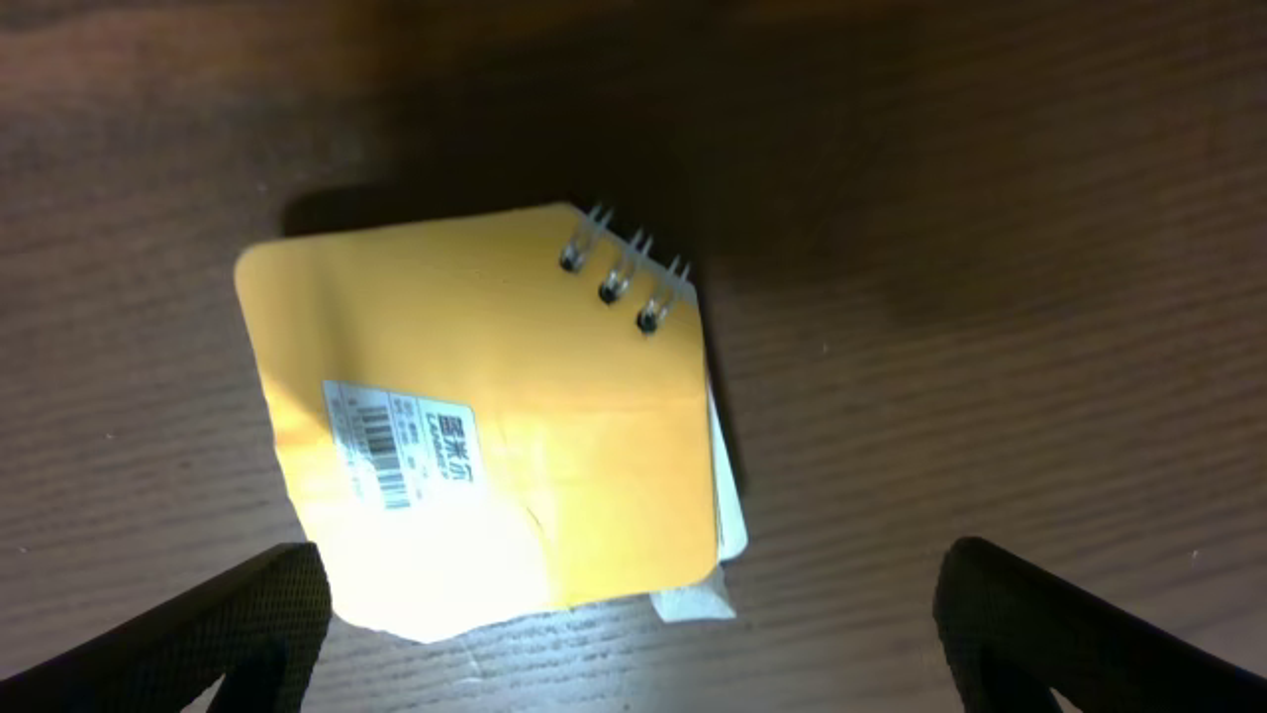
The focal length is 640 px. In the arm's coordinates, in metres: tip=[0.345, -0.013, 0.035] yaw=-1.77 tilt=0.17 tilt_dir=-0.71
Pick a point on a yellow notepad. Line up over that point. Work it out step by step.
Yellow notepad: pixel (489, 418)
Spot straight below the gripper: (614, 496)
Offset right in the image: about -0.023 m
Offset up in the image: about 0.016 m
Image right, in the arm's axes = (cos(yaw), sin(yaw)) = (cos(-1.77), sin(-1.77)) = (-0.198, -0.980)
Image up, in the arm's axes = (-sin(yaw), cos(yaw)) = (0.980, -0.198)
Move = offset right * image right + offset up * image up = -0.023 * (-0.198, -0.980) + 0.016 * (0.980, -0.198) = (0.020, 0.019) m
Goal = tip + move = (0.345, -0.013) + (0.020, 0.019) = (0.365, 0.006) m
Length of the move = sqrt(0.020^2 + 0.019^2) = 0.028 m
Lined up already (within 0.02 m)? 0.028 >= 0.02, so no
